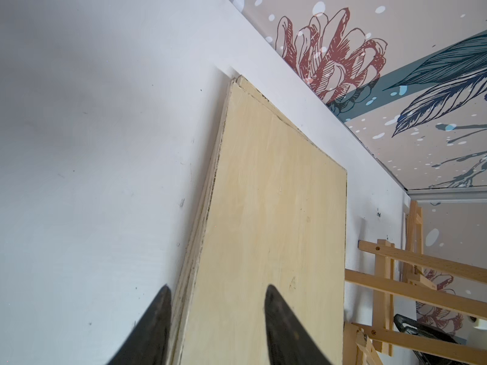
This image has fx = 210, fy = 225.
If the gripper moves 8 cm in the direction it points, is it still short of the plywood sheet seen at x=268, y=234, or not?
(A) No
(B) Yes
B
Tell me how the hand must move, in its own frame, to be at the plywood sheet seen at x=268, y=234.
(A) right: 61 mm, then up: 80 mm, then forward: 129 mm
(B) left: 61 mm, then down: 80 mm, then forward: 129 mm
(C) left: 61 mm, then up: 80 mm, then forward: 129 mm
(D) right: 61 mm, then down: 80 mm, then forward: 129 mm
D
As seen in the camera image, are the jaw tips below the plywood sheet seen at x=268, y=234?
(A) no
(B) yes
B
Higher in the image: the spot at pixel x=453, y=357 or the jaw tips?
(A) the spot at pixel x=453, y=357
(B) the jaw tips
B
